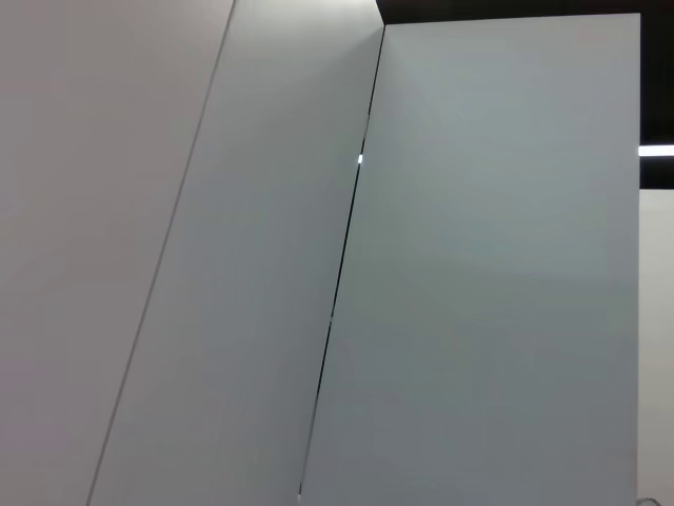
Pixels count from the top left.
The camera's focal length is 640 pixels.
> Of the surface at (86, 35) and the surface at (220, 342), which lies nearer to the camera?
The surface at (86, 35) is nearer.
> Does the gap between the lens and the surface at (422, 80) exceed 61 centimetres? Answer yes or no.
yes
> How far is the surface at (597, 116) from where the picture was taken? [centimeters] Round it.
83 centimetres or so.
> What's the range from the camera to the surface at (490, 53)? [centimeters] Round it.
Its depth is about 89 centimetres.
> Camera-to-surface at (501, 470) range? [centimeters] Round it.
The surface at (501, 470) sits about 73 centimetres away.
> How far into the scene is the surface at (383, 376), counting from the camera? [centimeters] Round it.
80 centimetres.
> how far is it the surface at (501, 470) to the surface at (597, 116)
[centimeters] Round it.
About 46 centimetres apart.
